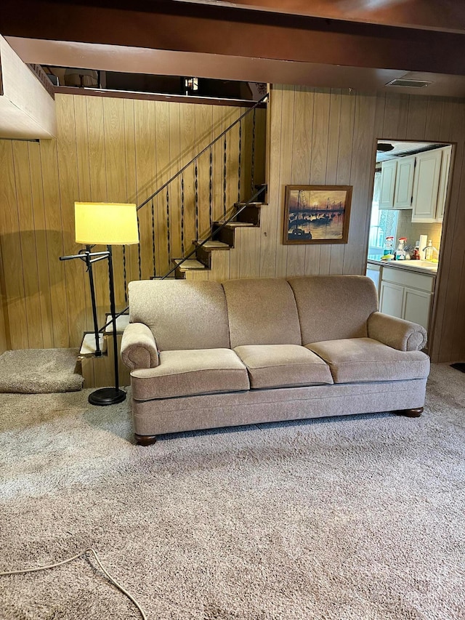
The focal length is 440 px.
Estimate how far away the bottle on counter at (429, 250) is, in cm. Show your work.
Edges: (431, 240), (428, 260)
Physical size ≈ 25.8 cm
Size in the image = sqrt((431 - 428)^2 + (260 - 240)^2) = 20 px
Distance = focal length * physical size / size in the image = 440 * 25.8 / 20 = 567.6 cm
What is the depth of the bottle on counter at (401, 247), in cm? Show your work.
Edges: (401, 237), (400, 260)
Physical size ≈ 30.2 cm
Size in the image = sqrt((401 - 400)^2 + (260 - 237)^2) = 23 px
Distance = focal length * physical size / size in the image = 440 * 30.2 / 23 = 577.7 cm
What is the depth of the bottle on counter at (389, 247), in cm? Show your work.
Edges: (389, 236), (388, 255)
Physical size ≈ 27.7 cm
Size in the image = sqrt((389 - 388)^2 + (255 - 236)^2) = 19 px
Distance = focal length * physical size / size in the image = 440 * 27.7 / 19 = 641.5 cm
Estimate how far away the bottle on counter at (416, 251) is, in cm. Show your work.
Edges: (416, 240), (416, 259)
Physical size ≈ 24.1 cm
Size in the image = 259 - 240 = 19 px
Distance = focal length * physical size / size in the image = 440 * 24.1 / 19 = 558.1 cm
